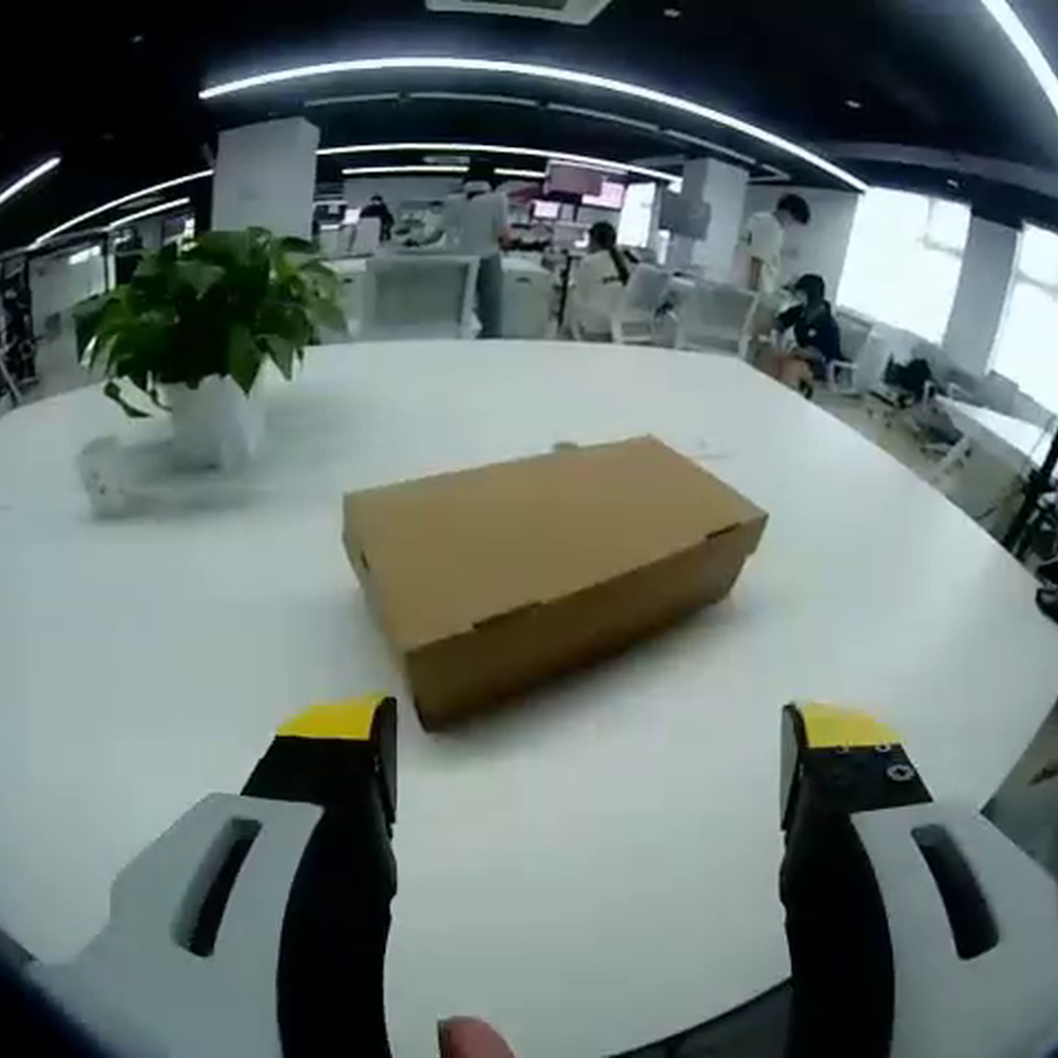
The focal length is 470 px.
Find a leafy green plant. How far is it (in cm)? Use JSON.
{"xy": [232, 303], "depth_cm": 36.9}
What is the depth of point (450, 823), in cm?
21.6
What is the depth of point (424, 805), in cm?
22.2
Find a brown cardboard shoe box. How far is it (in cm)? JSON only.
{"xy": [505, 574], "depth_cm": 27.0}
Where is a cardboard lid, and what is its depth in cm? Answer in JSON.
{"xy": [461, 549], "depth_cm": 28.2}
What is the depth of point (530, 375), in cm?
85.6
